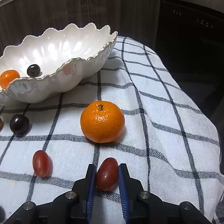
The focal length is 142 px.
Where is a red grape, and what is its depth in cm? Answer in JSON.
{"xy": [107, 173], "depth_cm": 11.0}
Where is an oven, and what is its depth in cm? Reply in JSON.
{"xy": [203, 35], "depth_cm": 36.0}
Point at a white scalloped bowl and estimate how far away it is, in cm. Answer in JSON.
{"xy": [81, 72], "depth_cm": 16.2}
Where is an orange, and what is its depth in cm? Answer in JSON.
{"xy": [102, 124], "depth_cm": 13.1}
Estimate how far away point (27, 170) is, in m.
0.135
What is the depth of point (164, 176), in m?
0.113
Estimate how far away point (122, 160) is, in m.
0.138
